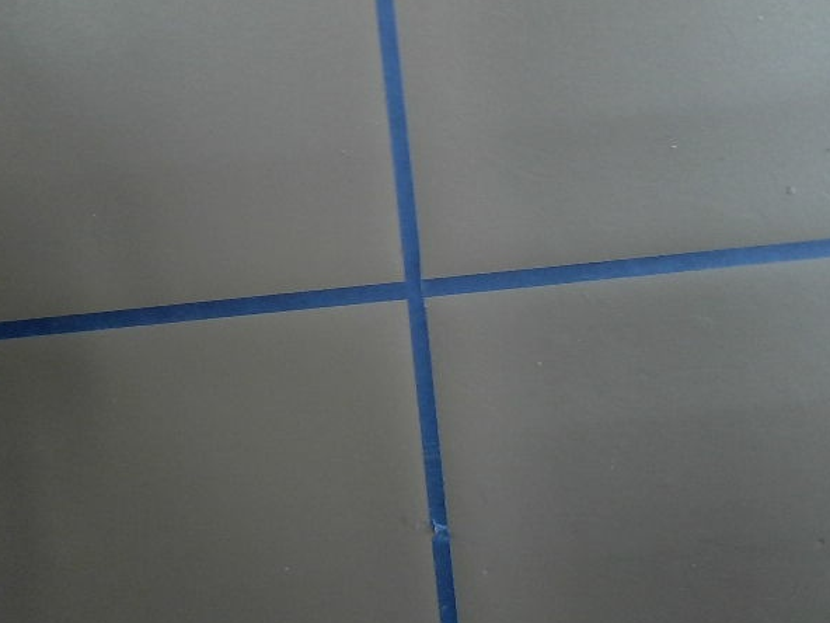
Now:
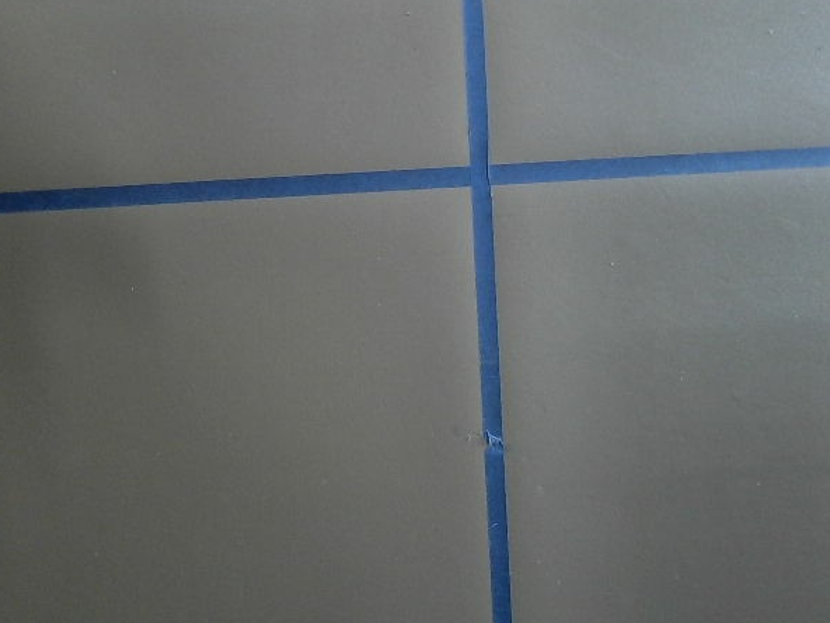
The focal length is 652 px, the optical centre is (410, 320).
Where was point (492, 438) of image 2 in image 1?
[438, 526]
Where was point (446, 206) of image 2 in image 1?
[386, 318]
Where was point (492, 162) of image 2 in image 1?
[424, 276]
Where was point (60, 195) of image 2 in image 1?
[51, 323]
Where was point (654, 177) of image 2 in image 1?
[573, 283]
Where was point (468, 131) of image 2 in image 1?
[402, 250]
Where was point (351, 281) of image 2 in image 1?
[303, 387]
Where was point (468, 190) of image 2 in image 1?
[405, 302]
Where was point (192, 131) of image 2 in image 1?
[161, 262]
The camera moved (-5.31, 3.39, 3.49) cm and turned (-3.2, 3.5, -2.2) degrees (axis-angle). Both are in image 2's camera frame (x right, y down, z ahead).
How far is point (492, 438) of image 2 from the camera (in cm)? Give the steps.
Same point in image 1: (438, 526)
Lens distortion: small
Corrected for the turn = (438, 526) rotated by (3.2, -3.5, 2.2) degrees = (391, 487)
Disparity in x = 391 - 492 = -101 px
Pixels from centre = 391 - 410 = -19 px
Depth = (focal length · move right - pixels from centre · move ahead) / disparity = (652 · (-5.31) - (-19) · 3.49) / (-101) = (-3462.12 - (-66.31)) / (-101) = -3395.81 / (-101) = 33.6 cm
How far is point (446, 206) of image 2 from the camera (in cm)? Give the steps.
Same point in image 1: (386, 318)
Lens distortion: small
Corrected for the turn = (386, 318) rotated by (3.2, -3.5, 2.2) degrees = (347, 280)
Disparity in x = 347 - 446 = -99 px
Pixels from centre = 347 - 410 = -63 px
Depth = (focal length · move right - pixels from centre · move ahead) / disparity = (652 · (-5.31) - (-63) · 3.49) / (-99) = (-3462.12 - (-219.87)) / (-99) = -3242.25 / (-99) = 32.8 cm
